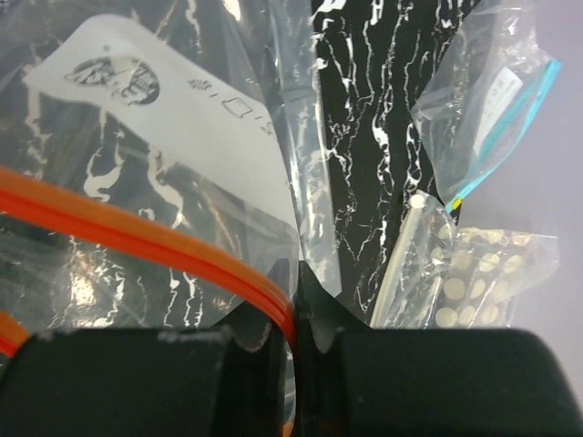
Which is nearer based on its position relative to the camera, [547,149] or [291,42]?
[291,42]

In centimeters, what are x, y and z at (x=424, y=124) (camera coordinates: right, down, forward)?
(14.0, -10.6, 38.3)

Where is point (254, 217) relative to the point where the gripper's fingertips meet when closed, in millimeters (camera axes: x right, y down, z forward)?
(-32, -24, 153)

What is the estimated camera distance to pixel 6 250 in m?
0.21

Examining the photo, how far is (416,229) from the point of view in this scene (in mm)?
411

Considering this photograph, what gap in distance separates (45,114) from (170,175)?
0.08 m

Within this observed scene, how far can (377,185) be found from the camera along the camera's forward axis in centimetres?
38.2

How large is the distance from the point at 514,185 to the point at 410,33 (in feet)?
0.85

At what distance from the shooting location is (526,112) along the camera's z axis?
0.43 meters

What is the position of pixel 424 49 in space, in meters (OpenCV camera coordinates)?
(0.137, -0.184, 0.377)

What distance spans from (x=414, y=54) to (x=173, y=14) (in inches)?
9.76

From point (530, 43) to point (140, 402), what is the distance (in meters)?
0.53

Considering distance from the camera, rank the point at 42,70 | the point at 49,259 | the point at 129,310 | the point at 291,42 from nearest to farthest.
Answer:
1. the point at 42,70
2. the point at 49,259
3. the point at 129,310
4. the point at 291,42

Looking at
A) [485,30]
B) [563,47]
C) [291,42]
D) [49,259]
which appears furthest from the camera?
[563,47]

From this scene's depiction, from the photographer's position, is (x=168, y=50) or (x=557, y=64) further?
(x=557, y=64)

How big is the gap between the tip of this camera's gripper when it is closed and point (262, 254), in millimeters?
168

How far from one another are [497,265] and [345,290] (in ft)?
0.74

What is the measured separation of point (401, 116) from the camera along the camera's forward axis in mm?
378

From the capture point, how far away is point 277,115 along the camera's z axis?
0.30 metres

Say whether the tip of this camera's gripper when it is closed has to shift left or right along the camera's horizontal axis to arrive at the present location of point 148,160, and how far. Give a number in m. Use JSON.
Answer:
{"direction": "left", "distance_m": 0.100}

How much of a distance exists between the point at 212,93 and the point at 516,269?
17.30 inches

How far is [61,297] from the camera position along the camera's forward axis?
235 millimetres

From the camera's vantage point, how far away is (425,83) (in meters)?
0.39

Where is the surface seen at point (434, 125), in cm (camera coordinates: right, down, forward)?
(14.5, -10.1, 36.7)

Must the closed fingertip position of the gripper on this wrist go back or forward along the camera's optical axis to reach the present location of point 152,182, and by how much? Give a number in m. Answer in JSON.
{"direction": "forward", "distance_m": 0.102}

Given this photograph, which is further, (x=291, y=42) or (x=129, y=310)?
(x=291, y=42)

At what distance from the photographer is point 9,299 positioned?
0.22 metres
